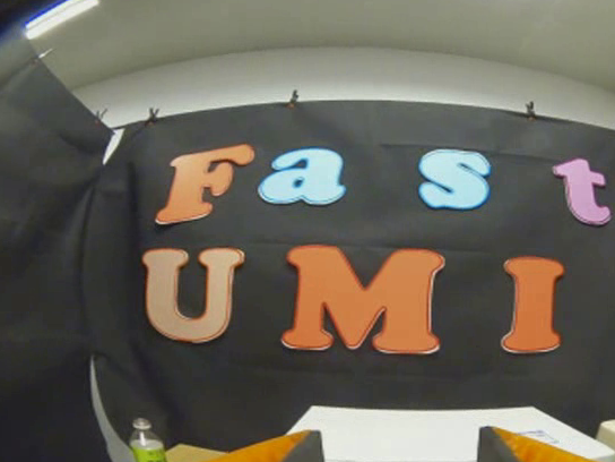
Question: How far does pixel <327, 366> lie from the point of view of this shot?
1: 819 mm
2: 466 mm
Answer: 1

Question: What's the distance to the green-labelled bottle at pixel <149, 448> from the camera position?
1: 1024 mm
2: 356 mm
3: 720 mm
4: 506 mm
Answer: 4

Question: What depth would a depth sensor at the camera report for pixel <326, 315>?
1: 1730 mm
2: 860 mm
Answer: 2

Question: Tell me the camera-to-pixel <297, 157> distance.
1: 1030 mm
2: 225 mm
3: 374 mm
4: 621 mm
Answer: 1

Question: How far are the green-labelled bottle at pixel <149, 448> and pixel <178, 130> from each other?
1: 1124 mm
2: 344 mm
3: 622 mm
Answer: 1

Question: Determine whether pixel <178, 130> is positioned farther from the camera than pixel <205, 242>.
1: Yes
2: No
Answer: 1

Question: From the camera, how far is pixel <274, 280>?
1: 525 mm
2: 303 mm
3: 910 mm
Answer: 3

